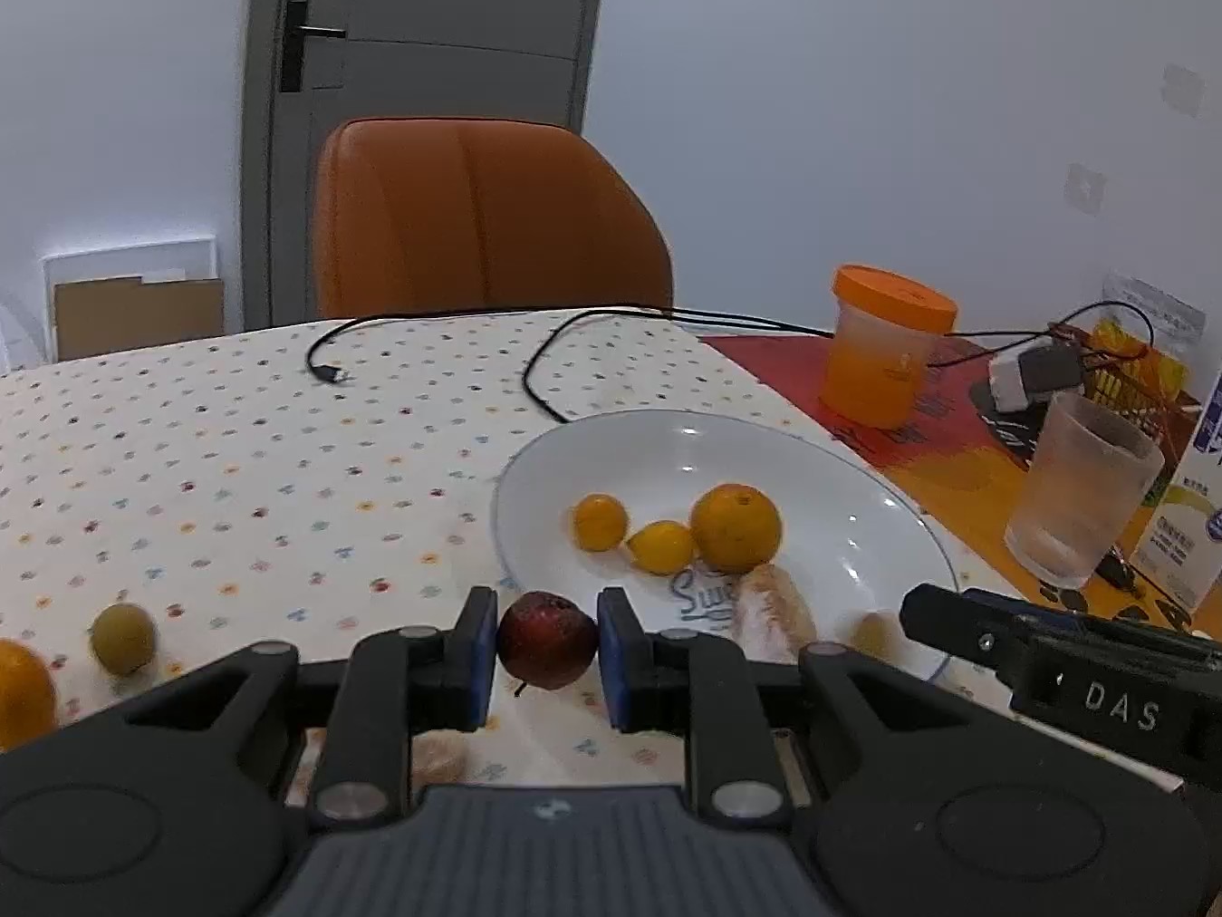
Which way should I push the green fruit @ [122, 633] to get it farther from the small orange fruit @ [601, 519]: left or right, from the camera's view?

left

Compared with the left side of the image, does the right side show less or more of the white plate @ [857, 548]?

more

If this photo were rotated 180 degrees, would the small orange fruit @ [601, 519] end up to the left or right of the green fruit @ [122, 633]?

left

